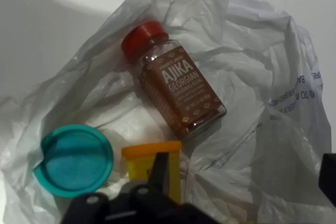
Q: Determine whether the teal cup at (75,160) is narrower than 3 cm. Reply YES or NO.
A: NO
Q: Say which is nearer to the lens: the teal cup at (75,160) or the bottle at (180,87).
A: It looks like the teal cup is nearer.
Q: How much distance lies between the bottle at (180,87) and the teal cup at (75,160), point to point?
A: Around 9.7 cm, point to point.
